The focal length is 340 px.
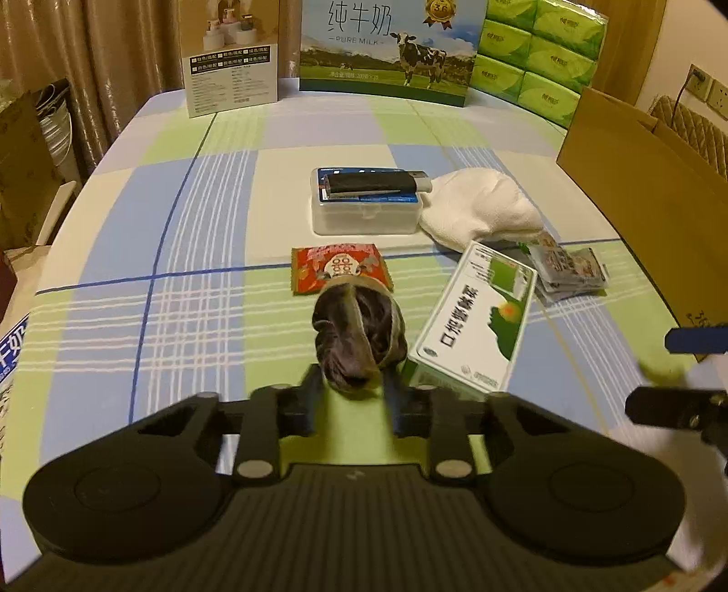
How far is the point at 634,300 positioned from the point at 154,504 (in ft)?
1.212

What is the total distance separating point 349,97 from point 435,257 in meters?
0.337

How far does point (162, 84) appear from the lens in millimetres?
988

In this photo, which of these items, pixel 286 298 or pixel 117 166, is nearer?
pixel 286 298

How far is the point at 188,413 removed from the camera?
0.082 meters

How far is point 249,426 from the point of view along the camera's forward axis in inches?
3.04

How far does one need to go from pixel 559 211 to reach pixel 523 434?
33.5cm

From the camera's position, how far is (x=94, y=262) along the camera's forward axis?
0.723 feet

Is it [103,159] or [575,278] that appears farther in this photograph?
[103,159]

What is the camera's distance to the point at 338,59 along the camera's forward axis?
0.423 metres

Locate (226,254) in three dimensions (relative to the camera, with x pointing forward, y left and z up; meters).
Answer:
(0.237, 0.095, 0.026)

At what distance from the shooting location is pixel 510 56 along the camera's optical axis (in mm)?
480

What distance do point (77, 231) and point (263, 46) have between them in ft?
1.048

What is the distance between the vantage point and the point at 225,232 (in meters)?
0.252

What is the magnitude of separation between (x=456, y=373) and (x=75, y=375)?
23.3 cm

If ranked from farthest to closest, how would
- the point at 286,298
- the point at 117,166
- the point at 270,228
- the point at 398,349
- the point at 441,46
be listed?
1. the point at 441,46
2. the point at 117,166
3. the point at 270,228
4. the point at 286,298
5. the point at 398,349

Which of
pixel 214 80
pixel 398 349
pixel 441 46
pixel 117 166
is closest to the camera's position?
pixel 398 349

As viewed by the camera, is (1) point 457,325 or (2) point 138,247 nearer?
(1) point 457,325

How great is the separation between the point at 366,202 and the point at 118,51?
1.372m

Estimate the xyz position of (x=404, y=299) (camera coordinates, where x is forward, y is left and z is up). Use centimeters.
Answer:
(22.8, -3.3, -0.7)

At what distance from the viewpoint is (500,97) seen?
554mm

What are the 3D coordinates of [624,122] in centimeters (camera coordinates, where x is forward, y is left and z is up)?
(26.0, -30.5, 19.0)

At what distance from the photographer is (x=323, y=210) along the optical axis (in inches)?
9.47
